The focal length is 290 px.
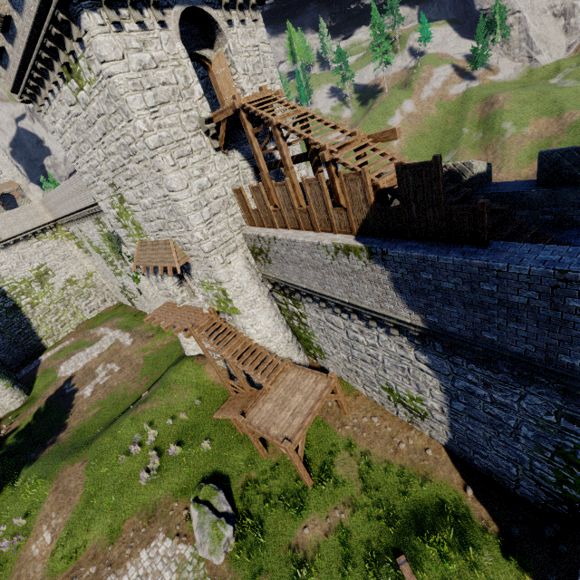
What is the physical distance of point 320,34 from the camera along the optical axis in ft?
254

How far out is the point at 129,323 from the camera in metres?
35.2

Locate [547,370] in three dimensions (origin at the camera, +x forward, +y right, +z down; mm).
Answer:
(6789, 6036, 1878)

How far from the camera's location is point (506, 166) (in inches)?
1842

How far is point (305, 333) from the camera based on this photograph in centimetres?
1803

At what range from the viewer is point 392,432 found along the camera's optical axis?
1417cm

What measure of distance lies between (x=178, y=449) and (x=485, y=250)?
18898mm

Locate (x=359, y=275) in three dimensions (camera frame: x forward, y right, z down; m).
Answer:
(10.00, 2.39, -0.52)

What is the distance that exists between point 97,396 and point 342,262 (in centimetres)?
2649

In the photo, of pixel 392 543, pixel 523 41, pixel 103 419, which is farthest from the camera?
pixel 523 41

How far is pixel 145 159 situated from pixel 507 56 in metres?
83.7

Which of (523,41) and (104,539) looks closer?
(104,539)

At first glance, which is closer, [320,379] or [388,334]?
[388,334]

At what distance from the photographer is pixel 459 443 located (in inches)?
463

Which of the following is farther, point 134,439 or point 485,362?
point 134,439

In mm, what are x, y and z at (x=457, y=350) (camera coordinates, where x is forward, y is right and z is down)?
(9117, 5257, 1895)

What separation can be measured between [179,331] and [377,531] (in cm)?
1405

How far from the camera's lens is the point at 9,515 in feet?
56.6

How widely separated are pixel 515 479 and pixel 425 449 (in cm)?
335

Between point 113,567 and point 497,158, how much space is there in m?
65.2

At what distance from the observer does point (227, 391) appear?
20.7 meters

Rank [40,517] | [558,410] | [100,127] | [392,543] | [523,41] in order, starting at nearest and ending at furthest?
[558,410] → [392,543] → [100,127] → [40,517] → [523,41]

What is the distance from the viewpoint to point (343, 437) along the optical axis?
14805mm
